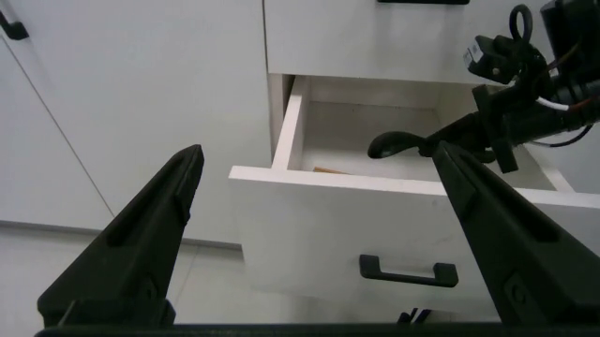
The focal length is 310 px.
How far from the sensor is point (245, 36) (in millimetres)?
393

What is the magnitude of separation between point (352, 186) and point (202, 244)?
23.26 inches

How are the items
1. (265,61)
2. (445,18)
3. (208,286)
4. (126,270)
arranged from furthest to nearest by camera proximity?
(208,286) > (265,61) > (445,18) > (126,270)

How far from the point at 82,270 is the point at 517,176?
0.452 metres

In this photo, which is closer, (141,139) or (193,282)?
(141,139)

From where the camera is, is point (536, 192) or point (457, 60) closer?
point (536, 192)

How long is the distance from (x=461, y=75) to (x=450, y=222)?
224 mm

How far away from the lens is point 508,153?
31.7cm

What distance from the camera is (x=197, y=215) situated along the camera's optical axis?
0.628 metres

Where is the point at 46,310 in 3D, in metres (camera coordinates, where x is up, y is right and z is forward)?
(-0.028, -0.051, 0.062)

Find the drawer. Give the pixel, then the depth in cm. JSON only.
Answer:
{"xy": [327, 191], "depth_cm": 27.6}

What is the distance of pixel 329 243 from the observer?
12.76 inches

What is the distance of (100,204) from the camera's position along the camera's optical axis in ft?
2.105

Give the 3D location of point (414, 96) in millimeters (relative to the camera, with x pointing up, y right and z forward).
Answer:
(162, 244, 640)

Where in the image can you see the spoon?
(394,145)

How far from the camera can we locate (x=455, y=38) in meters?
0.374

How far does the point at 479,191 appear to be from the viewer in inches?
3.93

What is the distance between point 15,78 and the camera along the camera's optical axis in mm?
467

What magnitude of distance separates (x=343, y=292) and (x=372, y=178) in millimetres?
180
